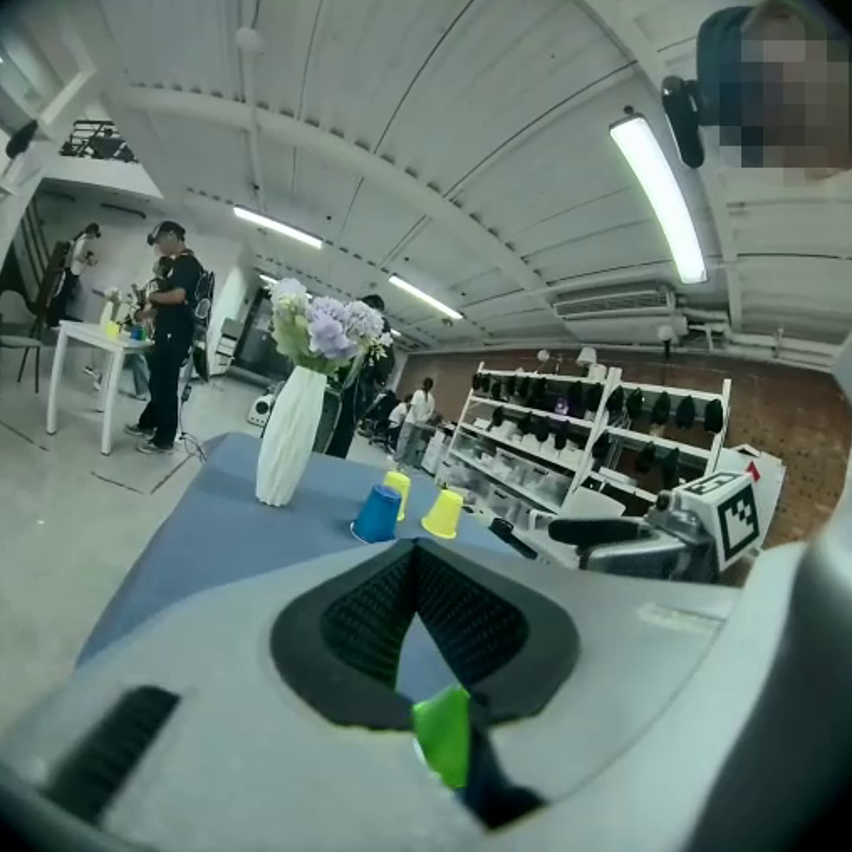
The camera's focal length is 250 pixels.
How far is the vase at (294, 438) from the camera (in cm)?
36.0
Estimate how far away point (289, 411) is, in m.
0.329
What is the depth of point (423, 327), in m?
5.211
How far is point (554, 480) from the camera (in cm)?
225.0
